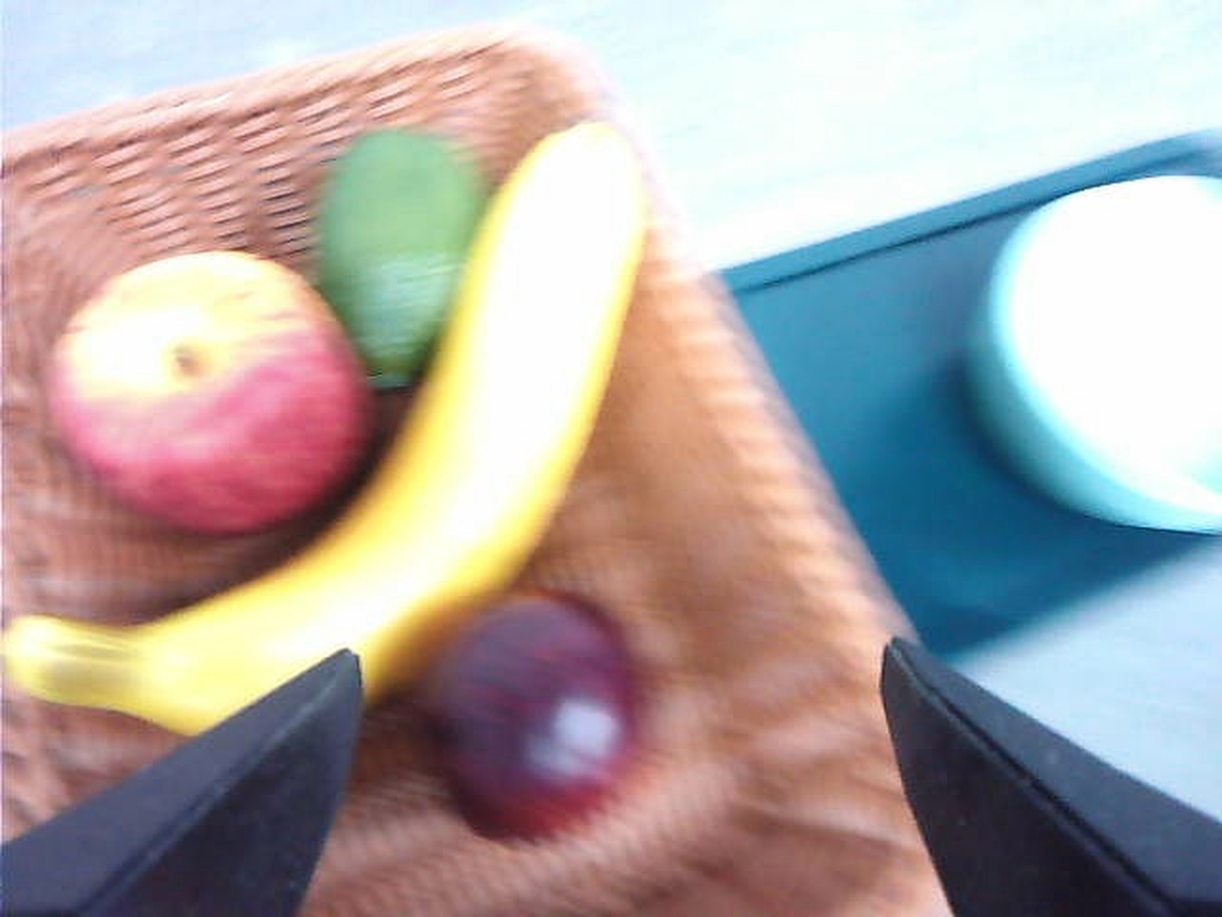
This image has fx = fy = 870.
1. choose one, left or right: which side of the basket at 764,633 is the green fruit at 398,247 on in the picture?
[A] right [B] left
B
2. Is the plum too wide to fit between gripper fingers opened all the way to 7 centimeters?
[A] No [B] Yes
A
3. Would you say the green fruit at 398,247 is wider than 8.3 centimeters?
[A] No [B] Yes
A
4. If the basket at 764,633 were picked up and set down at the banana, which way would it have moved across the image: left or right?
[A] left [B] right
A
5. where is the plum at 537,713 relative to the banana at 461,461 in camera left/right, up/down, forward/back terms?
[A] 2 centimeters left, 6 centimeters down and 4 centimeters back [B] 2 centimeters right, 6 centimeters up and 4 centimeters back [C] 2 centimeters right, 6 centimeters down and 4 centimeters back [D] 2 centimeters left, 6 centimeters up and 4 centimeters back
C
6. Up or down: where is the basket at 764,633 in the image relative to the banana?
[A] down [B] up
A
